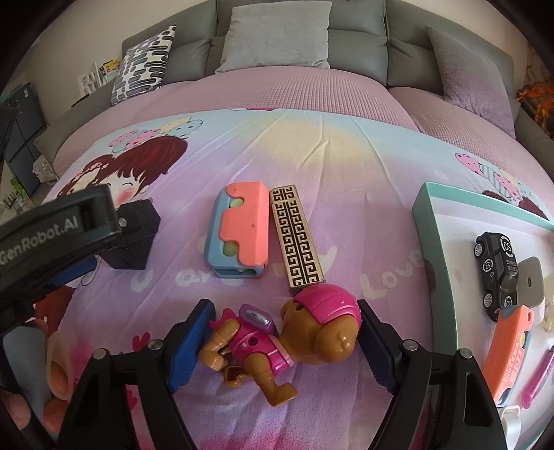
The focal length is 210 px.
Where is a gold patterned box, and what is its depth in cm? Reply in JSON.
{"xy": [301, 260], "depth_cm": 12.4}
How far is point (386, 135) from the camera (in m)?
0.23
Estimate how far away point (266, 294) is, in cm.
12.7
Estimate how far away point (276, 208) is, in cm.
14.6
